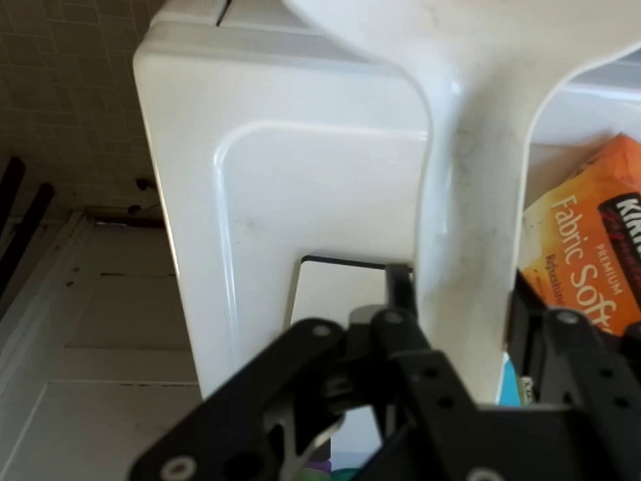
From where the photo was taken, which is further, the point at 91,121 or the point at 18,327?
the point at 91,121

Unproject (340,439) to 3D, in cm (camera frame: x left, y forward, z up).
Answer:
(-2.3, 56.7, -23.1)

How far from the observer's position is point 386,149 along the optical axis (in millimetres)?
293

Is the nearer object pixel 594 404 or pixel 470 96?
pixel 594 404

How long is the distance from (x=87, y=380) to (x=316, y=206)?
1090mm

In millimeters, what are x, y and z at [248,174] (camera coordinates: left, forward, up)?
(44, 308, 41)

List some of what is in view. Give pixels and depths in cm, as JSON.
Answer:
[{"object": "white dustpan", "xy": [484, 120], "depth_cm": 14.7}]

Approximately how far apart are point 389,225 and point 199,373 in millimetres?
243

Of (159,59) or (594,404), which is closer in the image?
(594,404)

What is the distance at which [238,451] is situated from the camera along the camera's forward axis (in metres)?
0.09

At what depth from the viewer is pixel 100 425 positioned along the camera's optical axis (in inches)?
44.52

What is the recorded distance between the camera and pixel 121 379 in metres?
1.21

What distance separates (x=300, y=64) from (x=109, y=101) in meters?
1.20

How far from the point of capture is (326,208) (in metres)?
0.33

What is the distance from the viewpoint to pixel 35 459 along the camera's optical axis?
1.09 meters

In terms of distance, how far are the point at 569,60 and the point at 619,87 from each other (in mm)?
164

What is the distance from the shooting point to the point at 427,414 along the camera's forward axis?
8.3 centimetres

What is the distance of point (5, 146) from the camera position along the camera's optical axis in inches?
55.46
